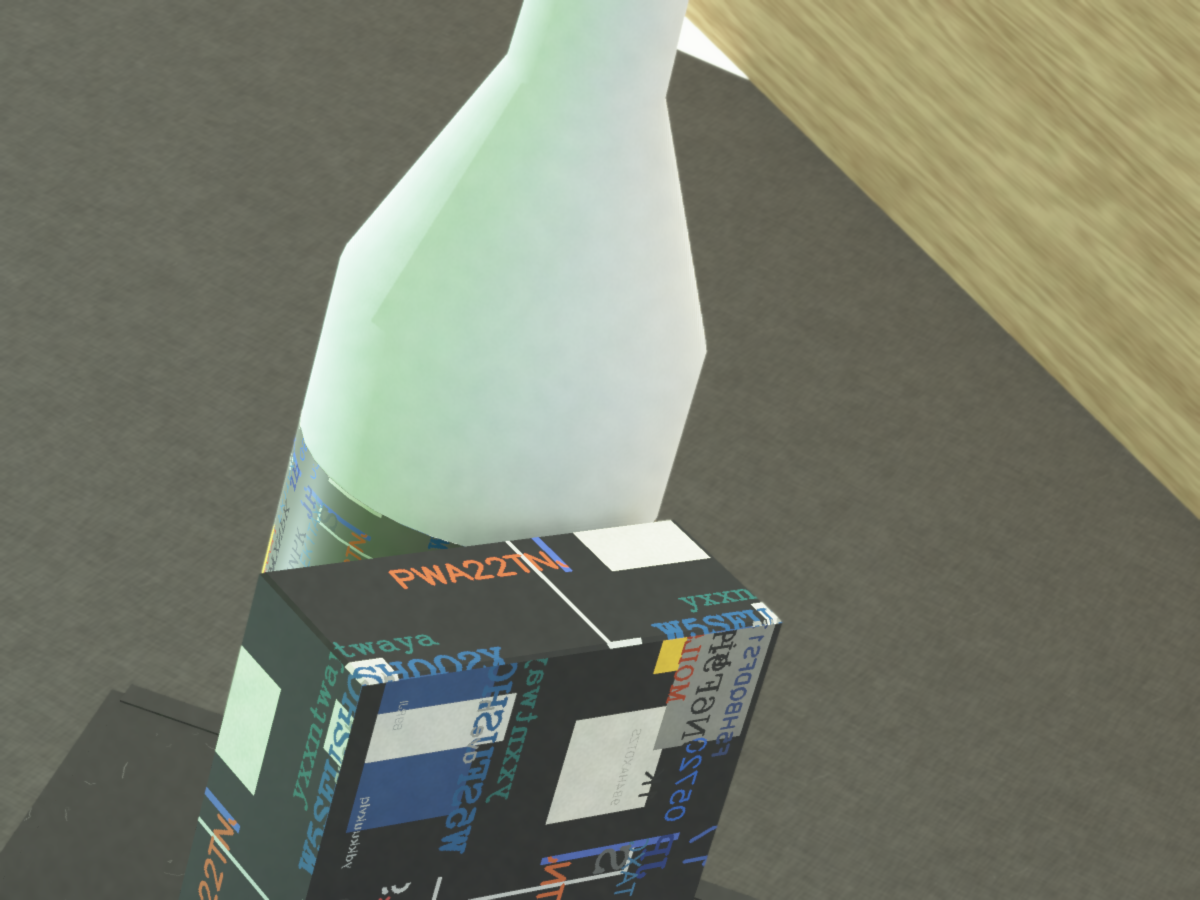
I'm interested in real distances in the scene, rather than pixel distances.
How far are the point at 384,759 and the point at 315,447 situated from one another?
0.310ft

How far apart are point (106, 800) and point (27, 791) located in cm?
273.3

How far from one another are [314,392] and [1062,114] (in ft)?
13.676

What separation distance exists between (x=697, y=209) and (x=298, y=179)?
20.91 inches

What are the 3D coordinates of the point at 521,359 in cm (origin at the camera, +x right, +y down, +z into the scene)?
(-1.5, -1.7, 78.6)

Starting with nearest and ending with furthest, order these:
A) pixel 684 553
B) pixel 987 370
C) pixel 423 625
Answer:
pixel 423 625, pixel 684 553, pixel 987 370

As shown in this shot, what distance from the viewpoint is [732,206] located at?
202.80 inches

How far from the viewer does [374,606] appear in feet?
2.472

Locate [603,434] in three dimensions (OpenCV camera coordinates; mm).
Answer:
(1, -3, 796)

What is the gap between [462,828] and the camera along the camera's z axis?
0.767 meters

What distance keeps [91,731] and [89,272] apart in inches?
142.07

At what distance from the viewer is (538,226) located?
0.784 meters

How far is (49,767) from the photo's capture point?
3697 millimetres

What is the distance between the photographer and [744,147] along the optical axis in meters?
5.324

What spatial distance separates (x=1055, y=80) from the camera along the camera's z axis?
4.934 m

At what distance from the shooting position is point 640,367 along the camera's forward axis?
2.610 feet

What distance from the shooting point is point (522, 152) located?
0.784m

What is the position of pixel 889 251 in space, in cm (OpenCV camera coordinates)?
(36.6, -25.1, 515.2)

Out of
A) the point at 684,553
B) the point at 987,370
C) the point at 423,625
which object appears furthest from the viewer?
the point at 987,370

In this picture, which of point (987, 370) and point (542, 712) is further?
point (987, 370)

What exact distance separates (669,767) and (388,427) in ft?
0.283

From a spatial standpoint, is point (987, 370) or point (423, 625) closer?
point (423, 625)
